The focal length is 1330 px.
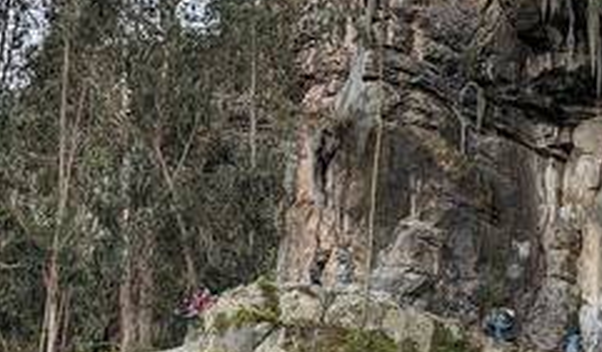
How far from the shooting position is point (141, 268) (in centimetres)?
4417

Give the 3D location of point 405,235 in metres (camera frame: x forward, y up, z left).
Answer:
(35.49, -1.60, -2.79)

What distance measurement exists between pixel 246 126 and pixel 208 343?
23.0 m

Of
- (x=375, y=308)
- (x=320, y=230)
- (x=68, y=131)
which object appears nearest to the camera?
(x=375, y=308)

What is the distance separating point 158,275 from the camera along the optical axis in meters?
46.1

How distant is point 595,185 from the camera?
1435 inches

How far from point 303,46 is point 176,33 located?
688 centimetres

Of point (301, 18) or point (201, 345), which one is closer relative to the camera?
point (201, 345)

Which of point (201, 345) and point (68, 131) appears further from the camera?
point (68, 131)

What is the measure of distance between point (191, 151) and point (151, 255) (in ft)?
17.4

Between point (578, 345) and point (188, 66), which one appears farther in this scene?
point (188, 66)

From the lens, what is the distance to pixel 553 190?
122ft

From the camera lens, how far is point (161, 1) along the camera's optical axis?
155 ft

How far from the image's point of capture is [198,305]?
3802cm

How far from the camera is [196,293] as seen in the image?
42.7 m

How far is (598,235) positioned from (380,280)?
599cm

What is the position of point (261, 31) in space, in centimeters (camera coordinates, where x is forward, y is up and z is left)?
(5058, 549, 153)

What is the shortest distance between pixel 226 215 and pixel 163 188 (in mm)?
3400

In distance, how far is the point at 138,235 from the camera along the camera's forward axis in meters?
44.2

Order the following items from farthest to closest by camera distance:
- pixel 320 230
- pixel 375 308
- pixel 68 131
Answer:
pixel 68 131 → pixel 320 230 → pixel 375 308

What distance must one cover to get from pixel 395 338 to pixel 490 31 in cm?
1197

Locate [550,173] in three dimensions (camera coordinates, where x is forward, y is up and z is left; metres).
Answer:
(37.45, 0.07, -6.99)

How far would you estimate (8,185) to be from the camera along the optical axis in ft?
155
